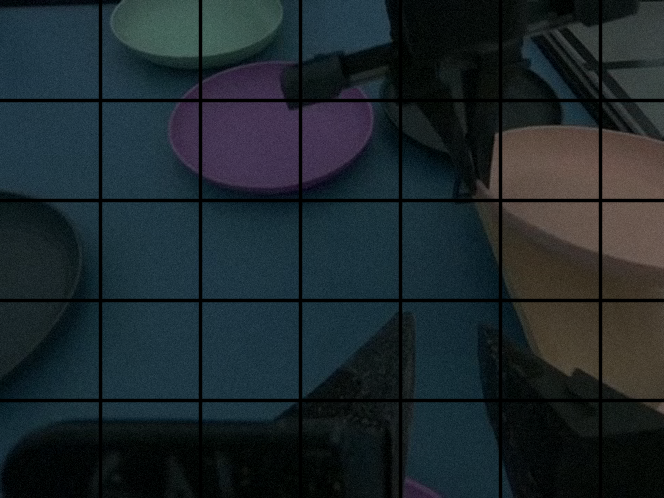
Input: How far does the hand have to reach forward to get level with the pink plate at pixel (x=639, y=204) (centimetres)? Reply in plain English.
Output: Measured along the approach axis, the fingertips are short of the pink plate at pixel (x=639, y=204) by 23.5cm.
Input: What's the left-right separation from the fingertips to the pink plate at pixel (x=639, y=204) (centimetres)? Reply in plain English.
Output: Measured sideways from the fingers, the position of the pink plate at pixel (x=639, y=204) is 17.5cm to the right.
